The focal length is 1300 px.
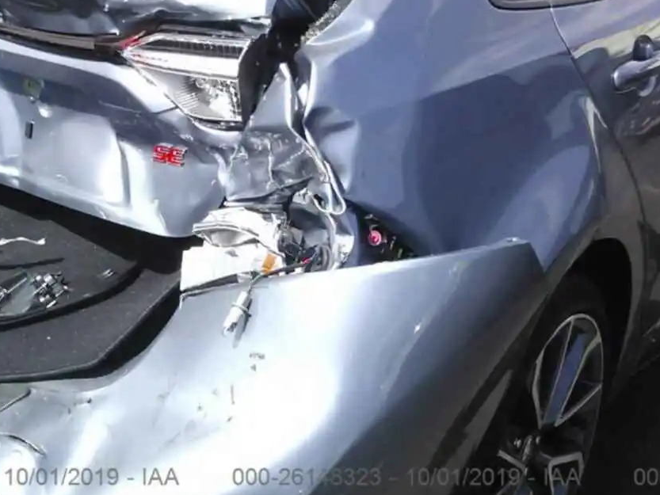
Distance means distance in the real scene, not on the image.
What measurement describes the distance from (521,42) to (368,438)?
89 centimetres

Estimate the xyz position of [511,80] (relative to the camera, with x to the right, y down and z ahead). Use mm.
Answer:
(334, -311, 2429)

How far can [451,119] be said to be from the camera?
7.47ft

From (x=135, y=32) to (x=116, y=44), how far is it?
0.05 meters

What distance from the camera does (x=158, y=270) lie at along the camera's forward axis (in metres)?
2.60

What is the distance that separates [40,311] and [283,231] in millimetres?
603

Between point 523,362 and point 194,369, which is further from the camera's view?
point 523,362

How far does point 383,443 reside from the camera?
2047 millimetres

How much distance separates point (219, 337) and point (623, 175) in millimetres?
1064

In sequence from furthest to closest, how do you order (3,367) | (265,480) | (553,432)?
(553,432) → (3,367) → (265,480)

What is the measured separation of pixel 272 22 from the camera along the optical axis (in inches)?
85.5

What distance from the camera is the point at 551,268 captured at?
2416 millimetres

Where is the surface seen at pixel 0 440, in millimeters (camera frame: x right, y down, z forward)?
(-558, 328, 2172)

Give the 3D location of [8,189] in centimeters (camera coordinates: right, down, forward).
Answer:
(-73, -13, 288)

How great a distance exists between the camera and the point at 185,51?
2.24 metres

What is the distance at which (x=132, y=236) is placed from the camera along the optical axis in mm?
2693

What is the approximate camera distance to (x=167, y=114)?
2.30 meters

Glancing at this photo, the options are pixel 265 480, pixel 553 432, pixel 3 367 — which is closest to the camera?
pixel 265 480

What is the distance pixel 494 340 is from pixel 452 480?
0.82 ft

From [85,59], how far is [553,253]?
0.94 metres

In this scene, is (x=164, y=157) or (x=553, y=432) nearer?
(x=164, y=157)

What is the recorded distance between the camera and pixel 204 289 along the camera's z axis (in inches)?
84.4
